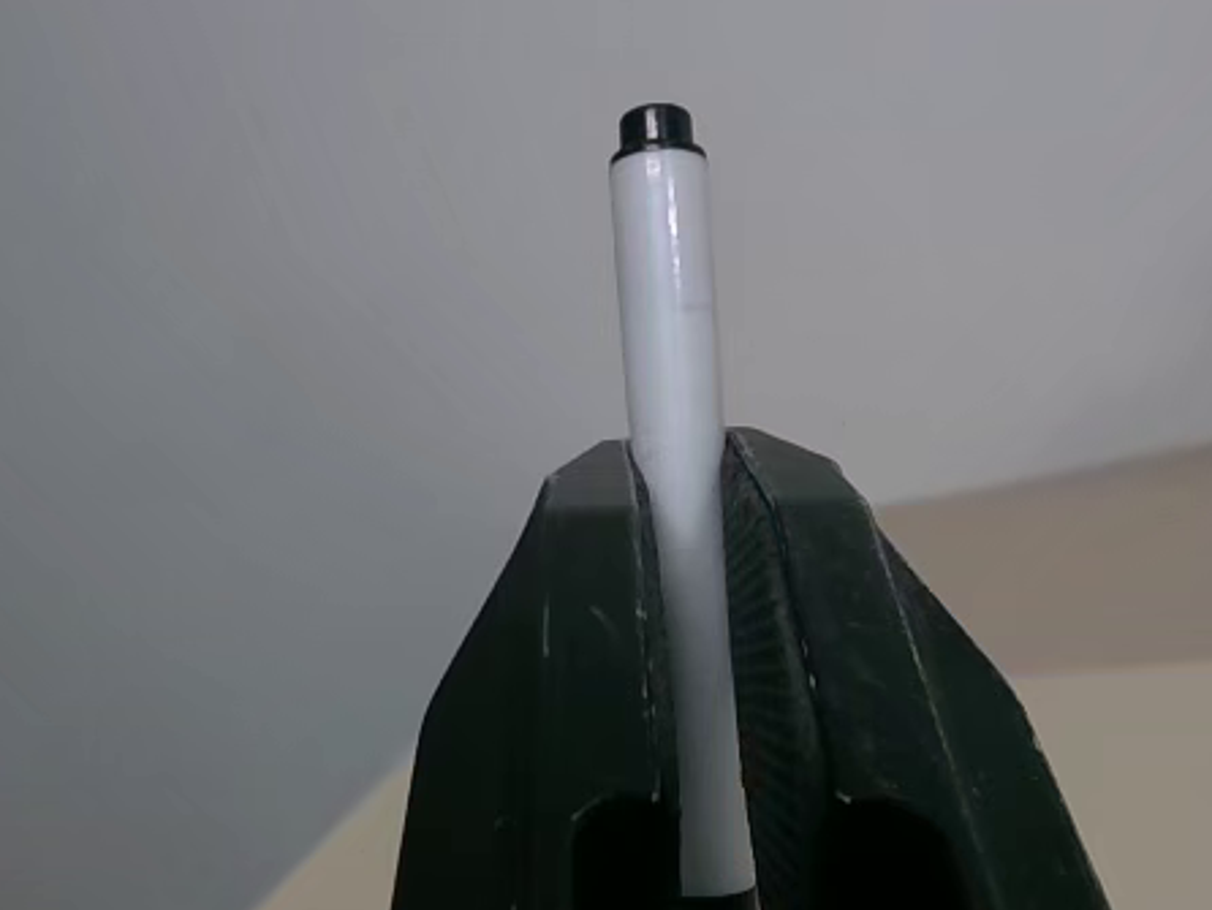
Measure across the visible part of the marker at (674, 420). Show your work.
Real size ≈ 6.9 cm
Edges: (654, 107), (706, 896)
Apparent size = √((706 − 654)² + (896 − 107)²) = 791 px
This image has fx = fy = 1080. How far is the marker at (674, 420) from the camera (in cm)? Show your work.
Distance from the camera = focal length × real size ÷ apparent size = 1080 × 6.9 ÷ 791 = 9.4 cm
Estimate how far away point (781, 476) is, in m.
0.081
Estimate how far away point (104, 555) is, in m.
0.815
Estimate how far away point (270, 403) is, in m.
0.751
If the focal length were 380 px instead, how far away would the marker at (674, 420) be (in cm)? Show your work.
Distance from the camera = focal length × real size ÷ apparent size = 380 × 6.9 ÷ 791 = 3.3 cm
